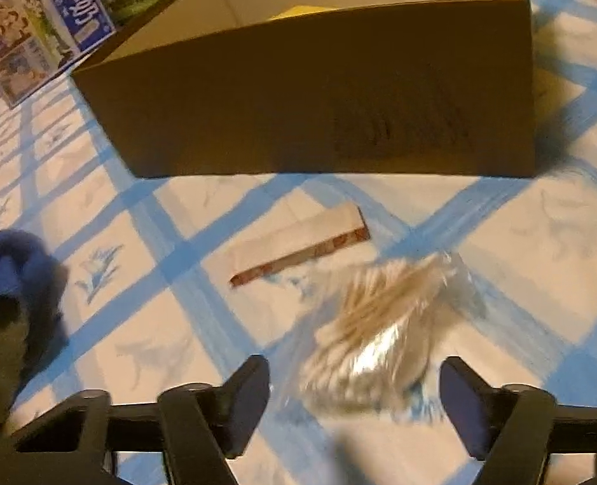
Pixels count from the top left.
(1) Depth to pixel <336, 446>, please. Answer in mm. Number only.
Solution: 201
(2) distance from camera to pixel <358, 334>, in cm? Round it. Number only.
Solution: 21
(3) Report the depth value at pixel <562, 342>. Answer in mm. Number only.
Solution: 192
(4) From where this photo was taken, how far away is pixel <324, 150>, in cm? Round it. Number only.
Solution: 31
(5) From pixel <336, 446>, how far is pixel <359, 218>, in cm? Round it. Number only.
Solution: 13
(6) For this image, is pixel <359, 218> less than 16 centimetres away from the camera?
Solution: nope
